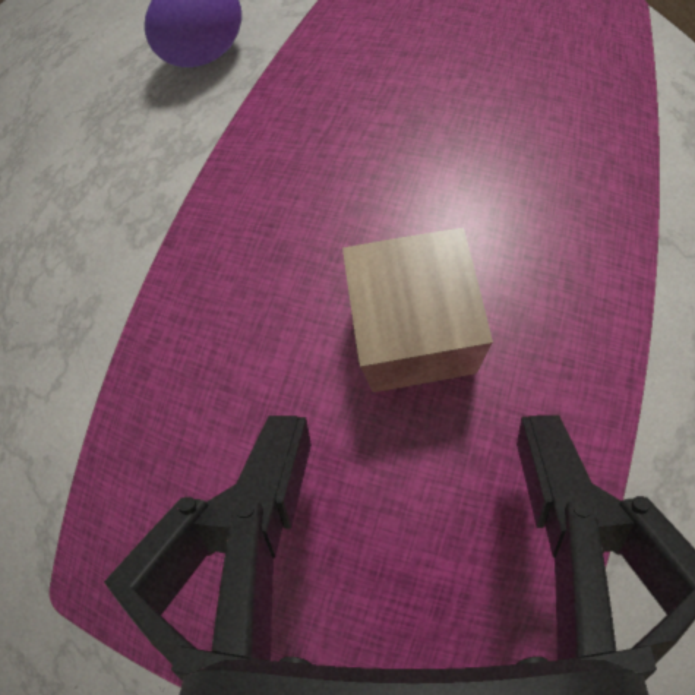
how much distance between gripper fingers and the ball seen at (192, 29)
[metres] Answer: About 0.224 metres straight-line.
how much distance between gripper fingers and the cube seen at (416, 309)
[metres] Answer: About 0.035 metres straight-line.
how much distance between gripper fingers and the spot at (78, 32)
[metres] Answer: About 0.408 metres straight-line.
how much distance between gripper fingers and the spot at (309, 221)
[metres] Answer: About 0.104 metres straight-line.
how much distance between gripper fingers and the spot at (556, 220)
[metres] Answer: About 0.112 metres straight-line.
